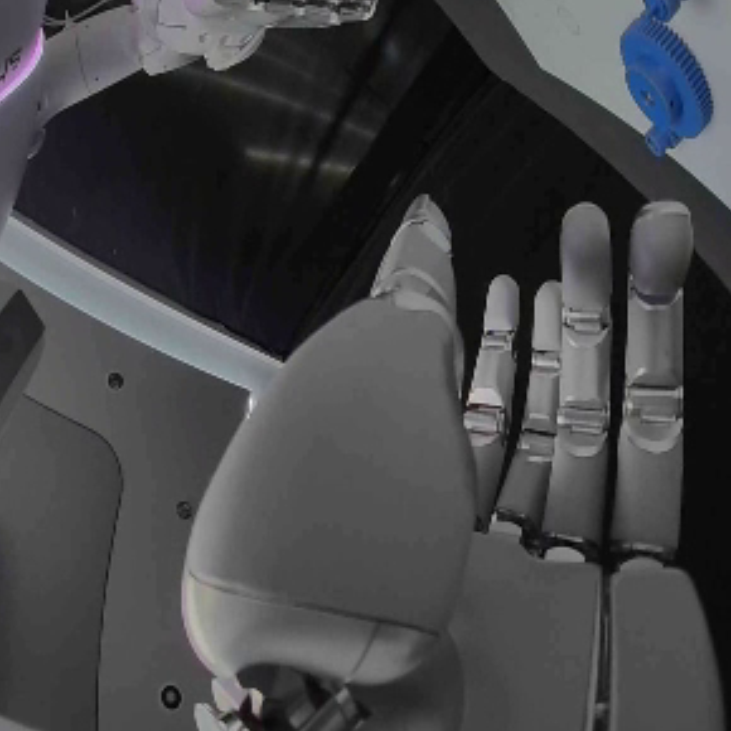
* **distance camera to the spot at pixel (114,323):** 122.0 cm
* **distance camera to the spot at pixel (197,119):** 100.7 cm
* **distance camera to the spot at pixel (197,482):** 129.5 cm
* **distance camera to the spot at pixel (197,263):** 135.8 cm
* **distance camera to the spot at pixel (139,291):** 132.7 cm
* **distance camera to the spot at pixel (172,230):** 124.0 cm
